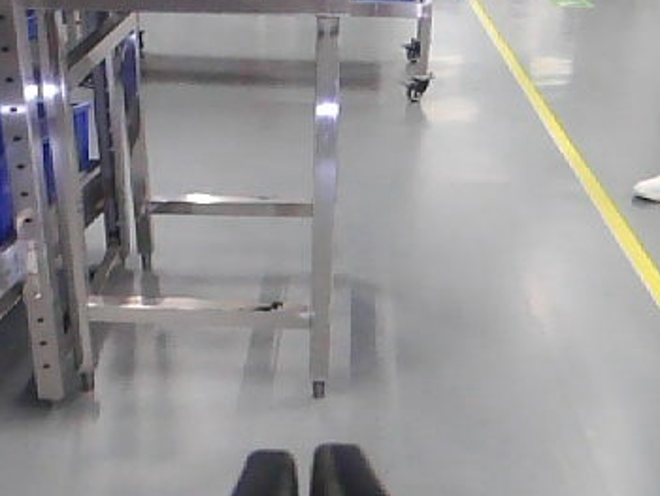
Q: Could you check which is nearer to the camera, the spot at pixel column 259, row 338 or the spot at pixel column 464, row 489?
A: It's the spot at pixel column 464, row 489.
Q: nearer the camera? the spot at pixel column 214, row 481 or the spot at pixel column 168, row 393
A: The spot at pixel column 214, row 481 is the nearer one.
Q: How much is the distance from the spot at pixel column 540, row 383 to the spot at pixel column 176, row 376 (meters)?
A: About 0.78 m apart.
